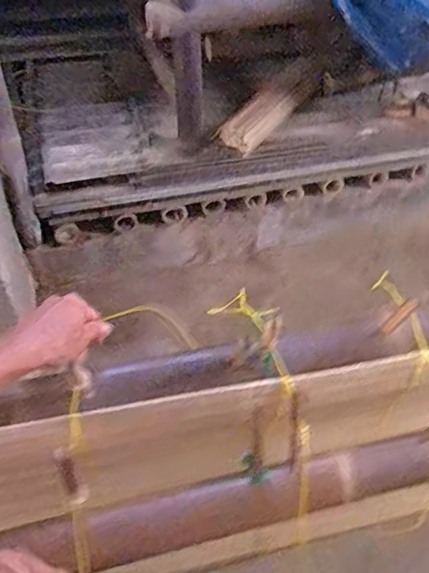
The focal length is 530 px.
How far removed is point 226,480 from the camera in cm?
49.4

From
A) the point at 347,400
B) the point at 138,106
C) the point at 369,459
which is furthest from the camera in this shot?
the point at 138,106

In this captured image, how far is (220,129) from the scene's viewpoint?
1.39m

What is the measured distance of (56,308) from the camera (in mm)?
507

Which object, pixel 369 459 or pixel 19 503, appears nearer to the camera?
pixel 369 459

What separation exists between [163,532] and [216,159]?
114.4cm

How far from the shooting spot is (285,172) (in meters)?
1.58

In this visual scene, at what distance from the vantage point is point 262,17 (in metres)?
1.38

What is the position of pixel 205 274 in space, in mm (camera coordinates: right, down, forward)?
(-29, -43, 1825)

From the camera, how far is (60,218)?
1.48 m

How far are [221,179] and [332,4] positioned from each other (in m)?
0.54

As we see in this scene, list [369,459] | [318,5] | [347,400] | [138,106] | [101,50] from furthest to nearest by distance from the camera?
[101,50] > [138,106] > [318,5] > [347,400] > [369,459]

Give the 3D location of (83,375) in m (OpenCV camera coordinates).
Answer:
(-0.121, 0.082, 0.502)

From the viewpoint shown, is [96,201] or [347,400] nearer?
[347,400]

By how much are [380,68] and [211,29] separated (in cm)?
52.6

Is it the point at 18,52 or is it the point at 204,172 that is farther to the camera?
the point at 18,52

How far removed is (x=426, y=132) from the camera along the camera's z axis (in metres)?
1.61

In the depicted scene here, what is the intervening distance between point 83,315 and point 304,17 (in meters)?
1.21

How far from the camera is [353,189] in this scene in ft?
5.71

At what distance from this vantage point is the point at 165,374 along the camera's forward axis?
572 millimetres

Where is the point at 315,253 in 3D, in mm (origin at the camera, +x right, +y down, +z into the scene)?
(342, -114, 1793)

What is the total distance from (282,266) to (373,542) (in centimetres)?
90.0

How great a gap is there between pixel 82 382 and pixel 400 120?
4.693ft
